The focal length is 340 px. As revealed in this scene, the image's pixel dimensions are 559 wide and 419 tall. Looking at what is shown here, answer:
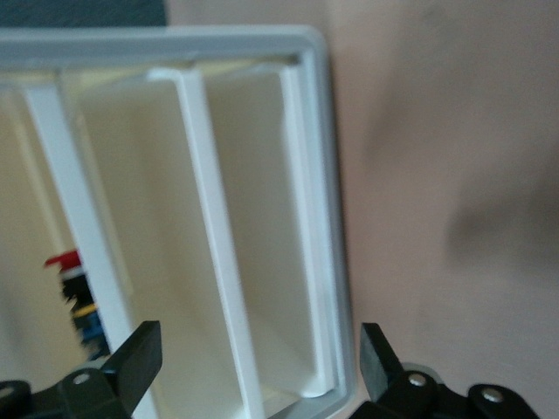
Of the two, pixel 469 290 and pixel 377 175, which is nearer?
pixel 469 290

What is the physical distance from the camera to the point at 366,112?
198 millimetres

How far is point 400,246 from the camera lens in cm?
19.9

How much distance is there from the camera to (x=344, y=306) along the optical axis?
25.6 cm

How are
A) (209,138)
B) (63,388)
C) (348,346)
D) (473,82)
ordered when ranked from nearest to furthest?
(63,388)
(473,82)
(209,138)
(348,346)

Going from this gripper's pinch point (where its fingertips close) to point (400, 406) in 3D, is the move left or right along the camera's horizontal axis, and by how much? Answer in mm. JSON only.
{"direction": "right", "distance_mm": 42}

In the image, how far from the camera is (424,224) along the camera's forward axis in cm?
18.0

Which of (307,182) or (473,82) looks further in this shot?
(307,182)

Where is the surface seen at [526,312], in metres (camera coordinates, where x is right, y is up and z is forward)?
(0.104, -0.043, 0.143)

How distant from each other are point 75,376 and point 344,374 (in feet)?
0.693

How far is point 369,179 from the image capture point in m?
0.209

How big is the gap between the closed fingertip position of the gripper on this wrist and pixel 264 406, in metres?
0.133

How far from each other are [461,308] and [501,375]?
3.4cm

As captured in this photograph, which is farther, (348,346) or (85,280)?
(348,346)

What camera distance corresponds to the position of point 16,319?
10.13 inches

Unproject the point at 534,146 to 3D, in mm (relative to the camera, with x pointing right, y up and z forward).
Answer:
(95, 25, 126)

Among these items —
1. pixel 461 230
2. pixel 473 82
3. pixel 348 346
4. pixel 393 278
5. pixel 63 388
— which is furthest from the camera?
pixel 348 346

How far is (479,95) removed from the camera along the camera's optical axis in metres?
0.139

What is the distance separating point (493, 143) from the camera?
0.455 feet

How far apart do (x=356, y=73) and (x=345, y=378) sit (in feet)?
0.735

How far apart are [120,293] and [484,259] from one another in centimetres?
18.2

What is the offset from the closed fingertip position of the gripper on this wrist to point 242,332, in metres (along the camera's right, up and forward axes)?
(-0.015, -0.014, 0.052)

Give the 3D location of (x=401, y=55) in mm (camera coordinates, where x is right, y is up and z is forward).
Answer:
(59, 79, 168)

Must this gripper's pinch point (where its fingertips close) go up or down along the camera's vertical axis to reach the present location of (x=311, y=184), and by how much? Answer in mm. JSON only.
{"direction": "up", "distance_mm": 82}

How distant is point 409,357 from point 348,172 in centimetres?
12.5

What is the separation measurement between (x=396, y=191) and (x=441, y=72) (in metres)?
0.065

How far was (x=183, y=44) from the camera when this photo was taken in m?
0.166
